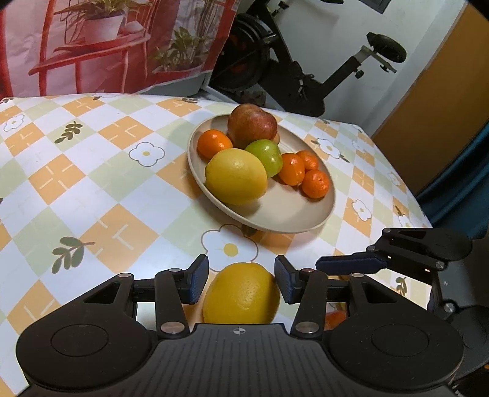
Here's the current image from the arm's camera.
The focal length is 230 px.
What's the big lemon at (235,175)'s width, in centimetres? Just about 5.9 centimetres.
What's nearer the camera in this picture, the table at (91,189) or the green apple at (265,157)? That's the table.
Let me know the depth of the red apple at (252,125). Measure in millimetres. Maybe 259 millimetres.
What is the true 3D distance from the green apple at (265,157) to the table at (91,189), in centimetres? About 18.9 centimetres apart.
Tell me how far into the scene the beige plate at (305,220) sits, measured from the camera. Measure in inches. The depth is 10.3 inches.
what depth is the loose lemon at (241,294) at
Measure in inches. Approximately 5.1 inches.
